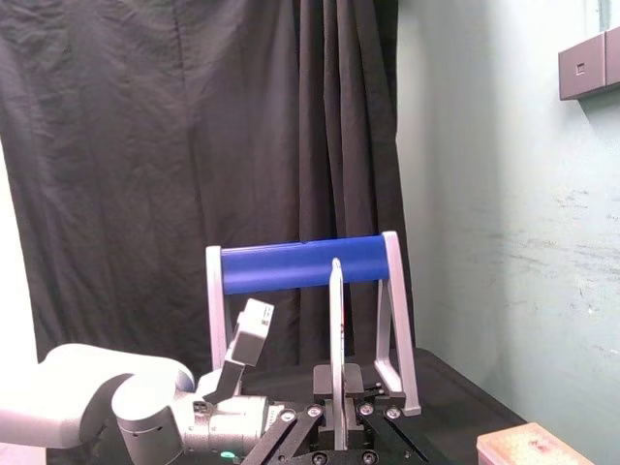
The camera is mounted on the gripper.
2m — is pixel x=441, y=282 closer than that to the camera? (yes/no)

Yes

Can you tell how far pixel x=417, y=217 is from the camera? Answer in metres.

That's 1.36m.

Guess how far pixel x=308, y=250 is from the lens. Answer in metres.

Close to 0.60m.

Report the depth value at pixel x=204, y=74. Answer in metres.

It's 1.22m away.

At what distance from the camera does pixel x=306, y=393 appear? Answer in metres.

It's about 0.68m away.

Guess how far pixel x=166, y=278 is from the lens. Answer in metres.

1.31m or so.

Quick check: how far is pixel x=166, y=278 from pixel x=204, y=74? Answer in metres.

About 0.69m.

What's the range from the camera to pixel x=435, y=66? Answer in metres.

The camera is 1.14m from pixel x=435, y=66.

